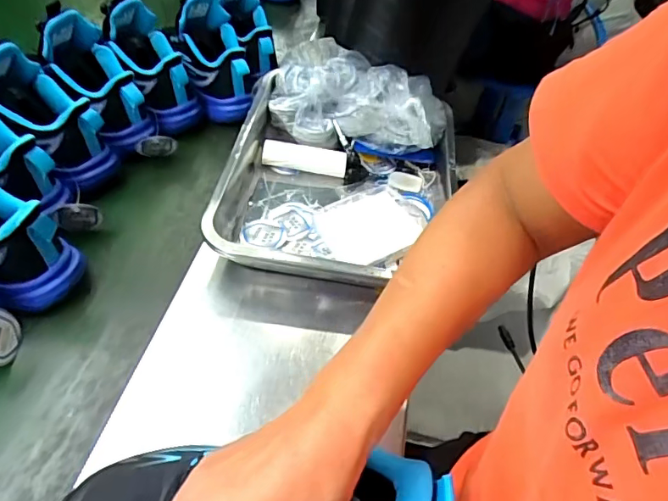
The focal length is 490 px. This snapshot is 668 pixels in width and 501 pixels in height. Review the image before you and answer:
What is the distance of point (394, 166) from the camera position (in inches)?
25.79

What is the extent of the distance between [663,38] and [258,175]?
490 mm

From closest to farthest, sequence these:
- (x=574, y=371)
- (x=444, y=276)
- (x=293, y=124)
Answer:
(x=574, y=371), (x=444, y=276), (x=293, y=124)

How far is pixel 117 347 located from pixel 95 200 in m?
0.216

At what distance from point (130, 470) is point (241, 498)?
0.156 m

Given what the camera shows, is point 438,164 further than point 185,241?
Yes

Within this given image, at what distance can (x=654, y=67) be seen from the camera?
20.0 cm

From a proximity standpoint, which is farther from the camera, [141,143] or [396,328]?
[141,143]

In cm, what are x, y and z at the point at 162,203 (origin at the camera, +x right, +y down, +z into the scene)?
(-21.0, -5.8, 61.1)

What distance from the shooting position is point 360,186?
24.39 inches

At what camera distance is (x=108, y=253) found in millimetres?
546

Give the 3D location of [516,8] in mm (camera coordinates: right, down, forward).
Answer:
(394, -520, 1025)

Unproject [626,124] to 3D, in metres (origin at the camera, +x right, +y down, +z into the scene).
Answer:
(0.131, -0.057, 0.211)

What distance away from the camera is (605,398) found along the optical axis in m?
0.166

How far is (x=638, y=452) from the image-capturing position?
6.33 inches

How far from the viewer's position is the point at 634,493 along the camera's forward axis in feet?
0.525

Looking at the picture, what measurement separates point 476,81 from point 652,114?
1262mm

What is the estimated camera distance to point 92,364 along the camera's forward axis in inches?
17.63

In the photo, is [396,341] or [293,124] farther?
[293,124]

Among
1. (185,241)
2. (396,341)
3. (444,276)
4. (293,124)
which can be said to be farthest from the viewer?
(293,124)

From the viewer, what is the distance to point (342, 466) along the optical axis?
223mm

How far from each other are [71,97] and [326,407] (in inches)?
21.20

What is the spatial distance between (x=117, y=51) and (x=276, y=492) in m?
0.618
